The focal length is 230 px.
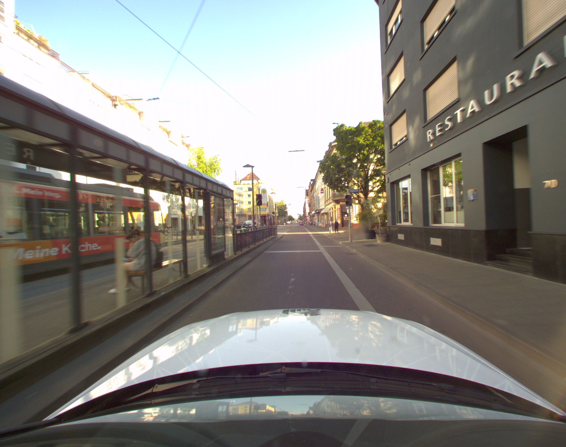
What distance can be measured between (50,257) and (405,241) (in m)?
13.6

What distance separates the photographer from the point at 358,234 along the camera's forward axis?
2193 cm

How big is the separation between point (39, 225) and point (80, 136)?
22.5ft

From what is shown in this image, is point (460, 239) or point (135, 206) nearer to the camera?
point (460, 239)

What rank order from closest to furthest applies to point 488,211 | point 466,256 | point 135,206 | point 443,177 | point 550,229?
1. point 550,229
2. point 488,211
3. point 466,256
4. point 443,177
5. point 135,206

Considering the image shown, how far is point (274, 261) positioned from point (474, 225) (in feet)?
21.3

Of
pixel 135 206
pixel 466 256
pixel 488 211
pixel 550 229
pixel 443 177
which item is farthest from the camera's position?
pixel 135 206

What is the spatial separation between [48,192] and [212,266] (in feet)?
19.9

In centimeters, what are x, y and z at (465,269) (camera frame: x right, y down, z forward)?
(469, 117, 569)

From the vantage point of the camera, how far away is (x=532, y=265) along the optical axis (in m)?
4.73

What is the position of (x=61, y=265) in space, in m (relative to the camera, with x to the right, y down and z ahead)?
(-7.30, 1.37, 8.33)

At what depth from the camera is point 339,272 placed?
21.9 ft

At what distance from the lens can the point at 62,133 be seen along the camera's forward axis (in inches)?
113

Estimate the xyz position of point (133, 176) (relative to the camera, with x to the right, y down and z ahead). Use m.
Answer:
(-3.67, -1.15, 6.05)

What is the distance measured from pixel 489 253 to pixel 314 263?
507 cm

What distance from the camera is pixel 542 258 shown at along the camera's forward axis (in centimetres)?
457

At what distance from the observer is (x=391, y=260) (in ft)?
25.6

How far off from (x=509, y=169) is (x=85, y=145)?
30.3 ft

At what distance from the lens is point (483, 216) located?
607 centimetres

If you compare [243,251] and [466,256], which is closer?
[466,256]

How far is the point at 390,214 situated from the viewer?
12764 millimetres

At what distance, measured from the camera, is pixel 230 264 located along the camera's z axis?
7.93 m

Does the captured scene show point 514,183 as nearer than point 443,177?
Yes
